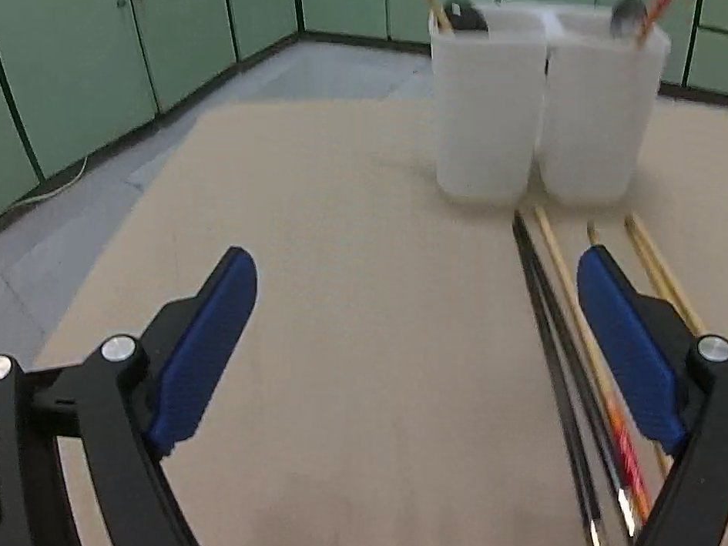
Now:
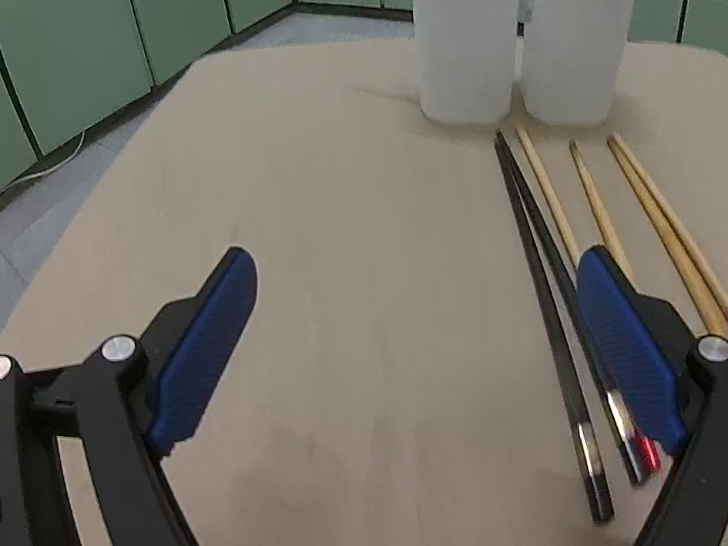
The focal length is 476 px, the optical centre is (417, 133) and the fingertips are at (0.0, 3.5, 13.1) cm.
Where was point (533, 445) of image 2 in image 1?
[544, 521]
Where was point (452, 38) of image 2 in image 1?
[473, 120]
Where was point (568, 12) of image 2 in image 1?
[592, 94]
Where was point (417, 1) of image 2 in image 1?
[438, 77]
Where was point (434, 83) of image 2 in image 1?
[452, 162]
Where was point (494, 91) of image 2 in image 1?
[512, 170]
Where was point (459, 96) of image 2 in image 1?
[477, 175]
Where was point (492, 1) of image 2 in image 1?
[516, 85]
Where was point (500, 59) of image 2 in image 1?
[520, 140]
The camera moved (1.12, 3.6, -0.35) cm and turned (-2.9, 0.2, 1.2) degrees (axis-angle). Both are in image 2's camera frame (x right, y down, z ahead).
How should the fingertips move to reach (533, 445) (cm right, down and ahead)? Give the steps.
In image 1: (544, 521)
Lens distortion: too large to triangulate
Estimated depth ≈ 14.2 cm
Right of the camera ≈ 4.2 cm
Down from the camera ≈ 11.4 cm
Offset = (right, down, depth) − fingertips = (4.2, 11.4, 14.2) − (0.0, 3.5, 13.1) = (4.2, 7.9, 1.1) cm
Between the fingers? no
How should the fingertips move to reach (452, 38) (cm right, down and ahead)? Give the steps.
In image 1: (473, 120)
Lens distortion: small
With the camera's turn undone = (473, 120) rotated by (2.9, -0.2, -1.2) degrees = (471, 95)
Parallax in y = 95 − 38 = 57 px
Pixels from centre = 95 − 133 = -38 px
Depth = (focal length × move down − pixels from centre × move ahead) ÷ parallax = (476 × 3.6 − (-38) × (-0.35)) ÷ 57 = (1713.6 − 13.3) ÷ 57 = 1700.3 ÷ 57 = 29.8 cm
Right of the camera = (x − centre x) × depth ÷ focal length = (452 − 417) × 29.8 ÷ 476 = 2.2 cm
Down from the camera = (y − centre y) × depth ÷ focal length = (38 − 133) × 29.8 ÷ 476 = -5.9 cm
Offset = (right, down, depth) − fingertips = (2.2, -5.9, 29.8) − (0.0, 3.5, 13.1) = (2.2, -9.4, 16.7) cm
Between the fingers? no
